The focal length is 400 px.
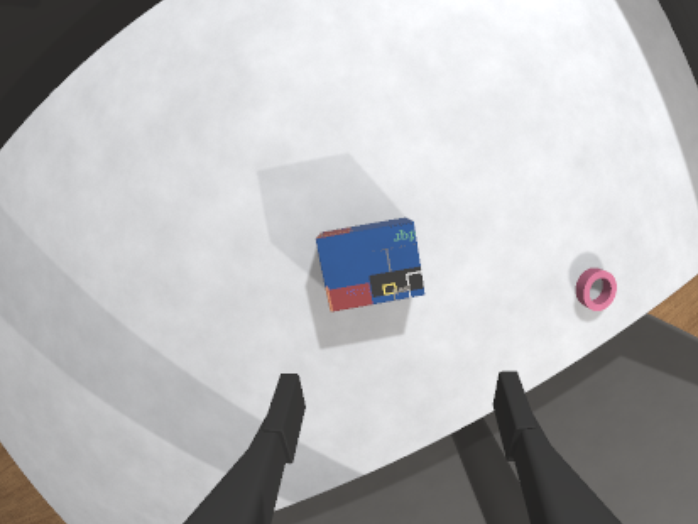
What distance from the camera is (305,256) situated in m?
0.411

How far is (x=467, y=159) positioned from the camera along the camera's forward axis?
39.0cm

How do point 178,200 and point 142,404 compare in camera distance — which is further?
point 142,404

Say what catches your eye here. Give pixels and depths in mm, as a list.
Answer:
- box [370,264]: 351 mm

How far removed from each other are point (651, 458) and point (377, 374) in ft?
1.605

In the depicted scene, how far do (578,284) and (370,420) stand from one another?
11.39 inches

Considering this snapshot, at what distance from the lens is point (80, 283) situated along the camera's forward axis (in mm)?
420

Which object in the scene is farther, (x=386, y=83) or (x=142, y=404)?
(x=142, y=404)

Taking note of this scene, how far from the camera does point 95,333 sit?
43.1 centimetres

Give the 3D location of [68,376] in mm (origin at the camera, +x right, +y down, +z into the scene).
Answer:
(-389, 148, 443)

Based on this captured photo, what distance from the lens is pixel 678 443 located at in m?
0.443

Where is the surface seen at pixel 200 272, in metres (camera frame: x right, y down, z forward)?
(-0.161, 0.011, 0.415)

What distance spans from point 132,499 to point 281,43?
645 millimetres

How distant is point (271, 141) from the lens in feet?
1.282

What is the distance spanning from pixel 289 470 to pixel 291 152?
378 millimetres

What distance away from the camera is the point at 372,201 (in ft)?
1.312

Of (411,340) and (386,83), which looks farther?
(411,340)

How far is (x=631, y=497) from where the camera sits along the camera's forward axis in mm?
423
